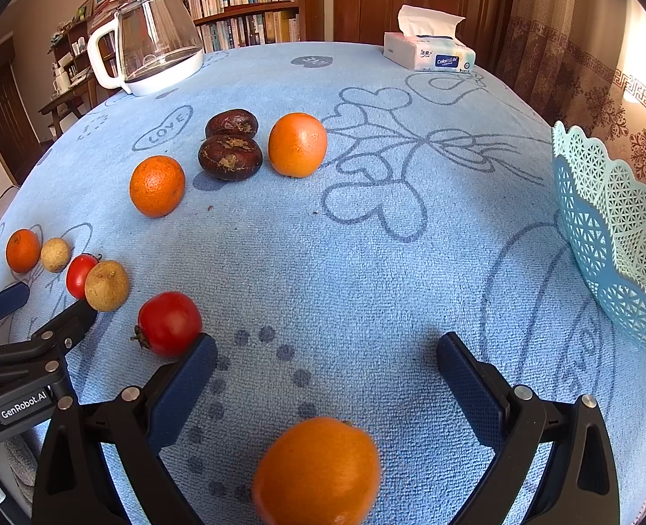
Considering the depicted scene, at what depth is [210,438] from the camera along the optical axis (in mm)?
84

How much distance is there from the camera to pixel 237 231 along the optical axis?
146 millimetres

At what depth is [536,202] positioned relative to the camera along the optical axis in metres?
0.16

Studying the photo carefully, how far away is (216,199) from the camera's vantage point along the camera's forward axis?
0.16 m

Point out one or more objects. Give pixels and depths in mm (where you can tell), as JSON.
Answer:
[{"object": "orange", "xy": [317, 479], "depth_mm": 55}, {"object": "tomato", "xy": [169, 323], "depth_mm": 95}, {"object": "tissue box", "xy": [429, 53], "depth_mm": 285}, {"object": "light blue lattice basket", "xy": [610, 236]}]

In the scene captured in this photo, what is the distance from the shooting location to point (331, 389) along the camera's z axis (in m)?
0.10

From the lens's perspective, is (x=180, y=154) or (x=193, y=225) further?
(x=180, y=154)

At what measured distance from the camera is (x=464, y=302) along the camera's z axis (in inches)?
4.67

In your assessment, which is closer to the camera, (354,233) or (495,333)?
(495,333)

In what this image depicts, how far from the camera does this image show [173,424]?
2.54 inches

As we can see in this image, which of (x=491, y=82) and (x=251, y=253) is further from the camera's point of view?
(x=491, y=82)

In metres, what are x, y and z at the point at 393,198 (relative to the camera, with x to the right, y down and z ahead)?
(0.042, -0.039, 0.156)

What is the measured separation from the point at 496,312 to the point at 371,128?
0.17 m

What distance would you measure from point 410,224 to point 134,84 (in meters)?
0.47

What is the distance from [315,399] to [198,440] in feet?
0.17

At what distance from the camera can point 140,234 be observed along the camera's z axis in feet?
0.48

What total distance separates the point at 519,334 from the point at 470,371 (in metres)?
0.06

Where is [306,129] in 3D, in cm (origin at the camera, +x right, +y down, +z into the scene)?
(-1.0, -7.7, 14.4)
